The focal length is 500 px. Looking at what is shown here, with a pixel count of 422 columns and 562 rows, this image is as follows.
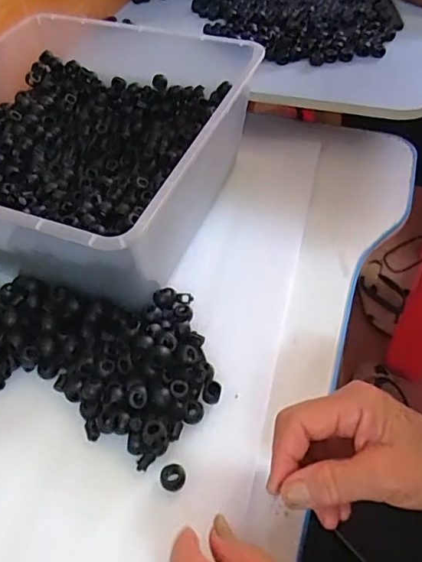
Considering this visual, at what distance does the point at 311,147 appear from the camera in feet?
2.072

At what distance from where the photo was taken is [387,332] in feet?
3.863

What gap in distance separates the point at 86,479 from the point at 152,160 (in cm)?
30.0

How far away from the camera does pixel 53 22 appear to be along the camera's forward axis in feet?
1.839

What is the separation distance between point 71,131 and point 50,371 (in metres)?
0.282

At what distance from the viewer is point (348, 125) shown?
2.053 ft

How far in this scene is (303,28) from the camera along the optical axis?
64.5 centimetres

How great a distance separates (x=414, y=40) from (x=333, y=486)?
585mm

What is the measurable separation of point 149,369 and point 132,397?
0.027 m

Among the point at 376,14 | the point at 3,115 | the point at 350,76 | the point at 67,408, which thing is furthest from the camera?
the point at 376,14

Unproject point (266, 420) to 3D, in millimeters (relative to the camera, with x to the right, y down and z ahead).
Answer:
(44, 109, 417)

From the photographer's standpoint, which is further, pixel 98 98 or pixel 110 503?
pixel 98 98

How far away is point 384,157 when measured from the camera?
2.034ft

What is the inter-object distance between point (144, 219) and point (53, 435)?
18.8 cm

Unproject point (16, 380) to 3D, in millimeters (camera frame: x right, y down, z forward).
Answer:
(-165, 82, 432)

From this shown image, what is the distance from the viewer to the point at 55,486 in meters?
0.386

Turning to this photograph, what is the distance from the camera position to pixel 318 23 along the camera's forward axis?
2.137ft

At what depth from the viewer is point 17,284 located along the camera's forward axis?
0.468 metres

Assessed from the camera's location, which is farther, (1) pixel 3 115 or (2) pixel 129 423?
(1) pixel 3 115

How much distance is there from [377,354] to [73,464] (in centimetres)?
91.2

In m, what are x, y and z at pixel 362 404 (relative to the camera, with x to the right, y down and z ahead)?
(0.094, 0.075, 0.325)

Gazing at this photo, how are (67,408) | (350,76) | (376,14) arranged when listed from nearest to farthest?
(67,408), (350,76), (376,14)

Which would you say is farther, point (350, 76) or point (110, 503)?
point (350, 76)
